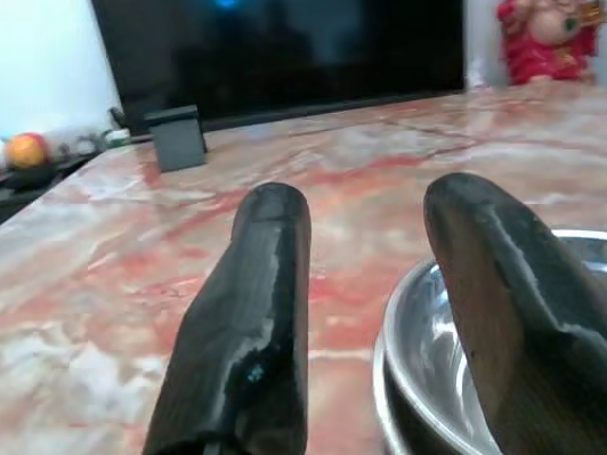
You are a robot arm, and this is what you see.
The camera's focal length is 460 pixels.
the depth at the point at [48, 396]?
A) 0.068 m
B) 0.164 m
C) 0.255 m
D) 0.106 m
C) 0.255 m
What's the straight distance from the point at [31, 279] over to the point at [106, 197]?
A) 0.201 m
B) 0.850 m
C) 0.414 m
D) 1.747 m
A) 0.201 m
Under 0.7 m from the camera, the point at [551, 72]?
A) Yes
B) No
B) No
